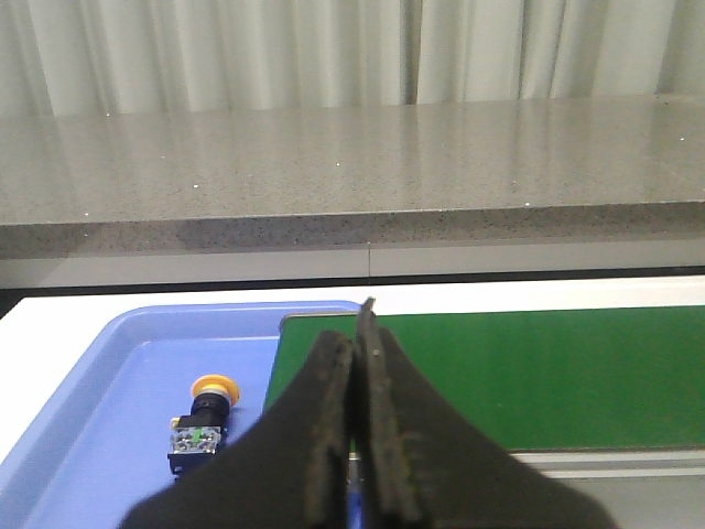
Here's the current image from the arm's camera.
[INFO] the button near <202, 422> z-depth (centimetres): 40
[INFO] depth of the blue tray near <88, 397> (centimetres): 46
[INFO] measured depth of point <114, 202> (centimetres): 67
[INFO] estimated depth of point <320, 456> (centimetres): 7
